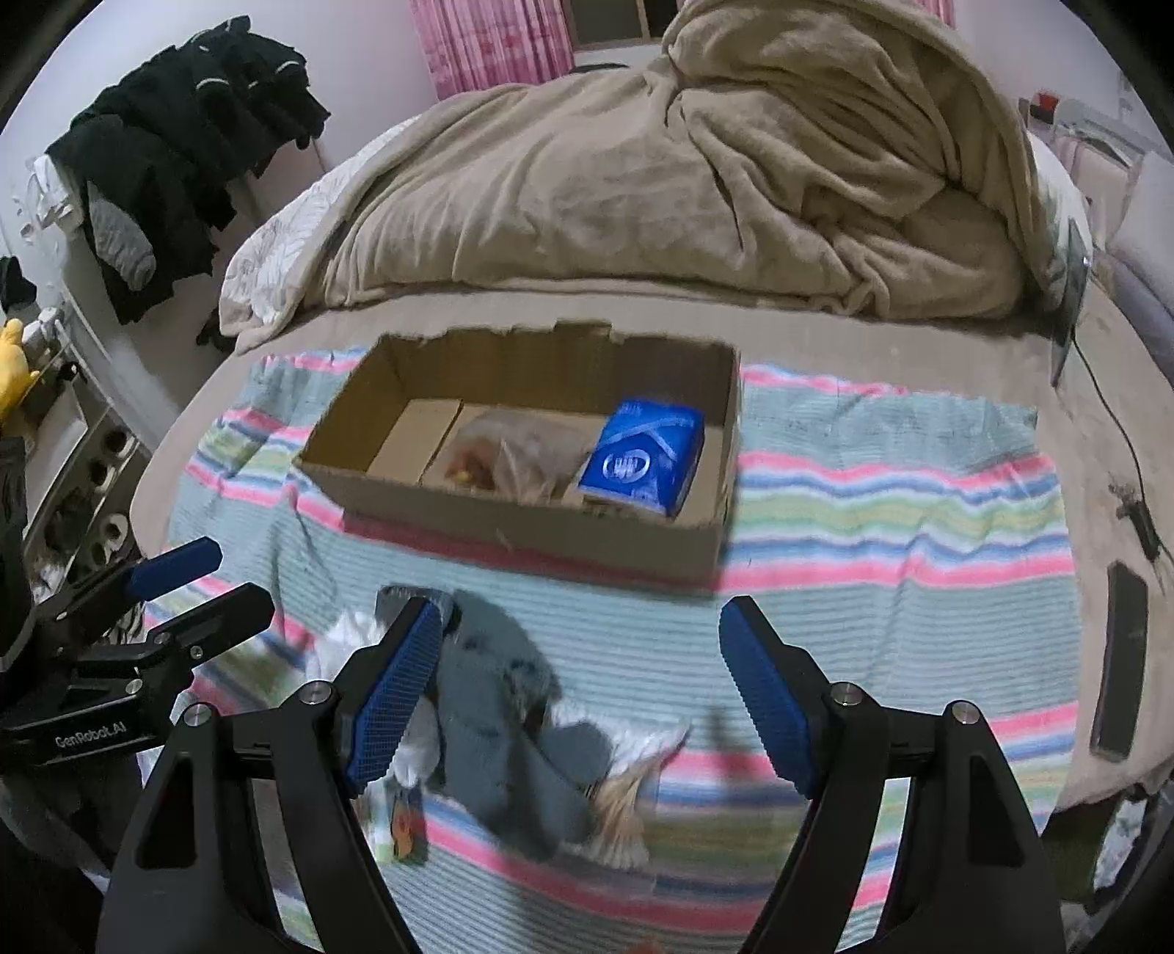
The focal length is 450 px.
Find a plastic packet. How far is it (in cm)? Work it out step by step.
Position in the image: (519, 455)
Edge pixels: (454, 438), (577, 471)
Size in pixels = sqrt((577 - 454)^2 + (471 - 438)^2) = 127 px
Physical size ≈ 7.5 cm
Depth = focal length * physical size / size in pixels = 450 * 7.5 / 127 = 26.6 cm
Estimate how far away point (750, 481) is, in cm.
25.7
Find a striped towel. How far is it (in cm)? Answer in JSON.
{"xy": [899, 534], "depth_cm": 20.8}
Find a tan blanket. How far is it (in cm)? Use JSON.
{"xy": [813, 153], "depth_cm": 30.1}
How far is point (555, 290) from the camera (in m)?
0.47
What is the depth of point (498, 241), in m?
0.45
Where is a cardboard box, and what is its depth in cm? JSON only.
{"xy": [409, 395], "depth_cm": 34.4}
